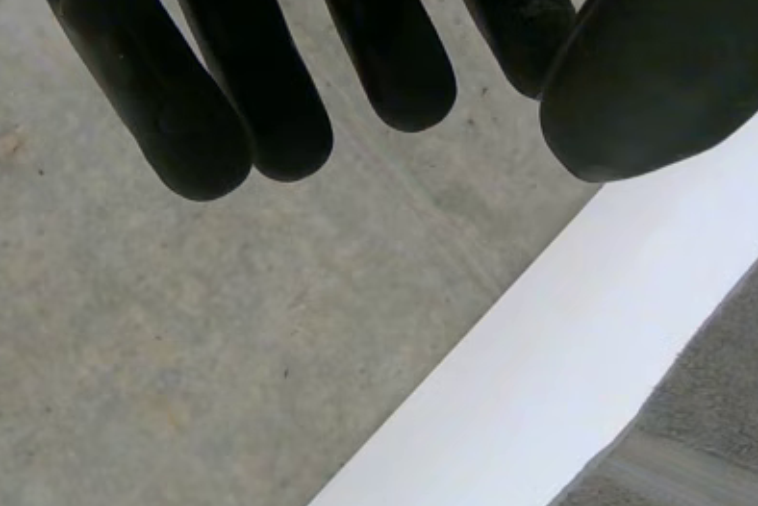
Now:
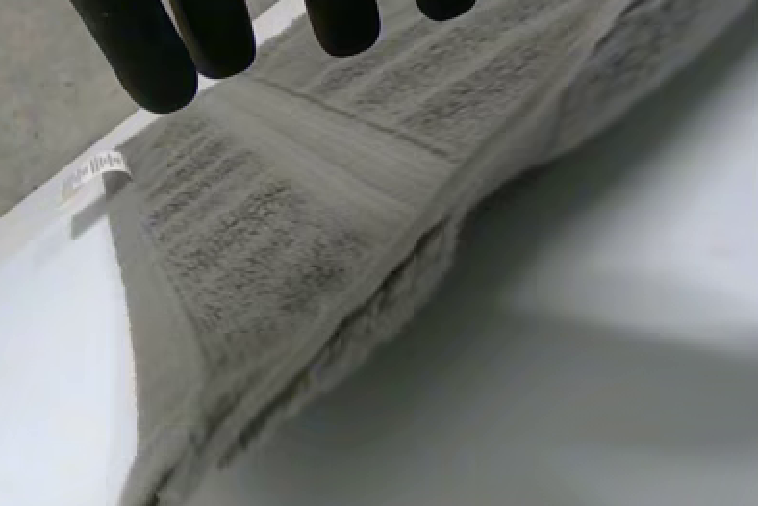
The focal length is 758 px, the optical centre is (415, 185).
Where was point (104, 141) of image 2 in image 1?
[395, 419]
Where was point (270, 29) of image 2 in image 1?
[529, 311]
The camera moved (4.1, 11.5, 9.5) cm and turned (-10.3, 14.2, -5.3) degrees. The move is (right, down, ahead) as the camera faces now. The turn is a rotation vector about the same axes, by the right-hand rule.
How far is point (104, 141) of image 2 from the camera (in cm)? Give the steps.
Match in image 1: (395, 419)
Lens distortion: small
With the camera's turn undone = (395, 419) rotated by (10.3, -14.2, 5.3) degrees = (190, 270)
Parallax in y = 270 − 141 = 129 px
Pixels from centre = 270 − 185 = 85 px
Depth = (focal length × move down − pixels from centre × move ahead) ÷ parallax = (758 × 11.5 − 85 × 9.5) ÷ 129 = (8717 − 807.5) ÷ 129 = 7909.5 ÷ 129 = 61.3 cm
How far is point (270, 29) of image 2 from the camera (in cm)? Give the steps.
Match in image 1: (529, 311)
Lens distortion: small
With the camera's turn undone = (529, 311) rotated by (10.3, -14.2, 5.3) degrees = (334, 174)
Parallax in y = 174 − 29 = 145 px
Pixels from centre = 174 − 185 = -11 px
Depth = (focal length × move down − pixels from centre × move ahead) ÷ parallax = (758 × 11.5 − (-11) × 9.5) ÷ 145 = (8717 − (-104.5)) ÷ 145 = 8821.5 ÷ 145 = 60.8 cm
